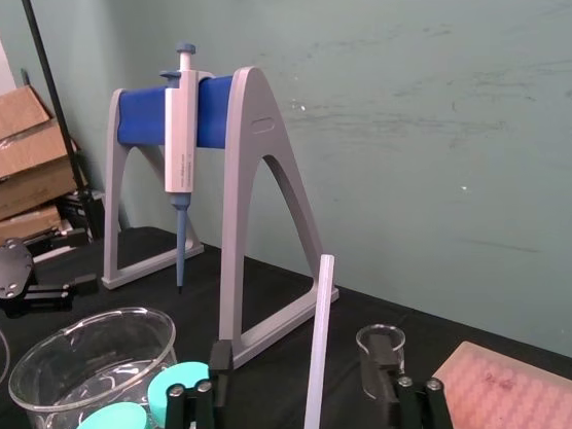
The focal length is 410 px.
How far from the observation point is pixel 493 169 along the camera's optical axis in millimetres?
598

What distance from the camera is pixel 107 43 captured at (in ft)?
4.168

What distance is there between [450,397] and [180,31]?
1002 mm

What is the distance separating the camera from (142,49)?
114.5 cm

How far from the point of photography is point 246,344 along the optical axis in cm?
40.6

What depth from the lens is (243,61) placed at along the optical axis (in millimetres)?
880

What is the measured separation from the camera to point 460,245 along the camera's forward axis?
26.50 inches

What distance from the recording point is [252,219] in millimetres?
1021

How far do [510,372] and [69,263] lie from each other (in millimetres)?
679

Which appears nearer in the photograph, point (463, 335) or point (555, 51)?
point (463, 335)

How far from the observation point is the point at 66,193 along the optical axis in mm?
1690

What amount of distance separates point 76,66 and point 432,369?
1.608 meters

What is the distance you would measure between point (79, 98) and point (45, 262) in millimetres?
1079

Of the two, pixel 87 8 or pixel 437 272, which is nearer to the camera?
pixel 437 272

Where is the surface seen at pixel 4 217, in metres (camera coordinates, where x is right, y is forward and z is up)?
(-1.124, 1.581, -0.012)

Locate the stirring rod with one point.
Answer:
(317, 348)

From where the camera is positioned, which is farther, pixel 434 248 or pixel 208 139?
pixel 434 248

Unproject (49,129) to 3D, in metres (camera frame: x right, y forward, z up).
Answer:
(-0.948, 1.591, 0.343)
